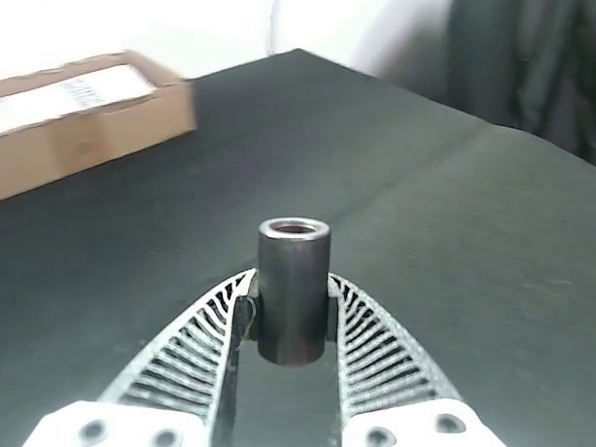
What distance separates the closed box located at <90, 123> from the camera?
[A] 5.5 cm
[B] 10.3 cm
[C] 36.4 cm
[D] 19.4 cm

C

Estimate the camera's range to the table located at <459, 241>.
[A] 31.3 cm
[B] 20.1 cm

A

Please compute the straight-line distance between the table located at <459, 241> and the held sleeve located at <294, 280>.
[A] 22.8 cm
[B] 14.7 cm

A

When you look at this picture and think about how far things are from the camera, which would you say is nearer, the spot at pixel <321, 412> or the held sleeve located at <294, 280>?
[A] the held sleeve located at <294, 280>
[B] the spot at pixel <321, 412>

A

